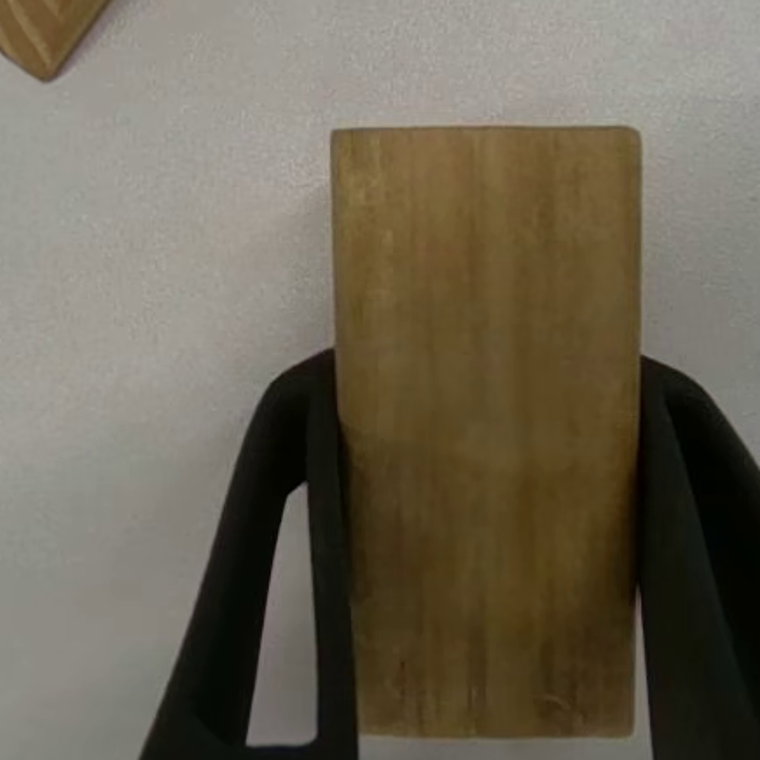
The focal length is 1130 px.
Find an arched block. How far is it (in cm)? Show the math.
Location: (486, 322)
Edge pixels: (485, 126), (485, 738)
Size in pixels = 738 - 126 = 612 px
Real size ≈ 5.9 cm
Distance from the camera = focal length · real size / size in pixels = 1130 · 5.9 / 612 = 10.9 cm
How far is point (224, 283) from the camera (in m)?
0.138
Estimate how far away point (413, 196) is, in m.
0.104
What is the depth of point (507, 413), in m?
0.106
